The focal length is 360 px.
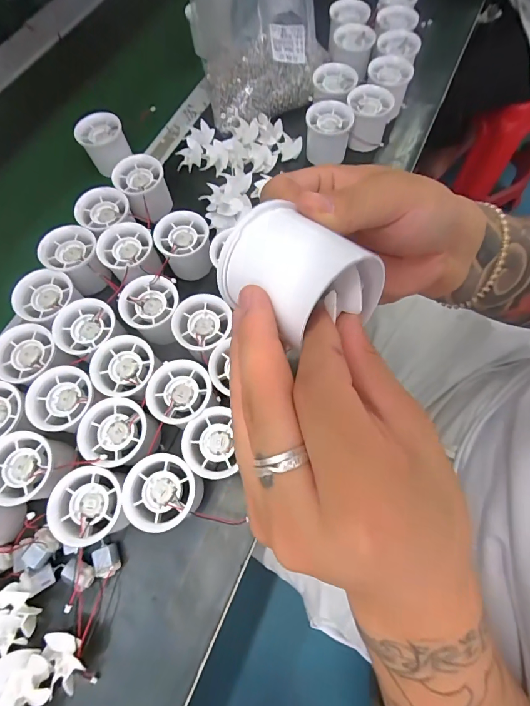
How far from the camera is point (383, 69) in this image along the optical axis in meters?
0.456

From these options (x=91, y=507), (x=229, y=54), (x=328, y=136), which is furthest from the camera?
(x=229, y=54)

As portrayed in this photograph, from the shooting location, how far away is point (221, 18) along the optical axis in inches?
17.62

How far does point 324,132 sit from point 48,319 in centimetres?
37.0

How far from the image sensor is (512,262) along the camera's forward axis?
0.248 metres

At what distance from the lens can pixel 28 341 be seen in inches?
13.55

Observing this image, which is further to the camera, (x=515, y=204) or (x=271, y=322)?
(x=515, y=204)

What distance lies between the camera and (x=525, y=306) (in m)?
0.291

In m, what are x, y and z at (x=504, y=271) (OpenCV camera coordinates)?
(0.169, -0.059, 0.249)

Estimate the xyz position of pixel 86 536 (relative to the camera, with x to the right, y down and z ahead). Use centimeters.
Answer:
(-13.8, 14.1, 28.5)

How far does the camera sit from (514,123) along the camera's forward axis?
0.967 metres

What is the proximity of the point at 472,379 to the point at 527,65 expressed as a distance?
0.786 m

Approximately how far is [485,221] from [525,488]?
0.185 meters

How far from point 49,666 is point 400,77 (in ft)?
2.301

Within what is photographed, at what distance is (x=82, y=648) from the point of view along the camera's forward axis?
0.287 meters

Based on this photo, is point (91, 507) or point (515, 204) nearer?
point (91, 507)

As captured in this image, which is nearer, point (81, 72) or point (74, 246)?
point (74, 246)

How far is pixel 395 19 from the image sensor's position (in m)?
0.494

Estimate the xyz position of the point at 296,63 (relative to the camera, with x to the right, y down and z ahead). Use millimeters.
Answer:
(42, -388, 467)

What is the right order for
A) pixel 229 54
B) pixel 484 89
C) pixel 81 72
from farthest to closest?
pixel 484 89 > pixel 81 72 > pixel 229 54

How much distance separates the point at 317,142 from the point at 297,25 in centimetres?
16.1

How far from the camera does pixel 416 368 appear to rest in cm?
49.8

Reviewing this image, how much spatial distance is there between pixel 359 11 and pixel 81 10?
95.4 centimetres
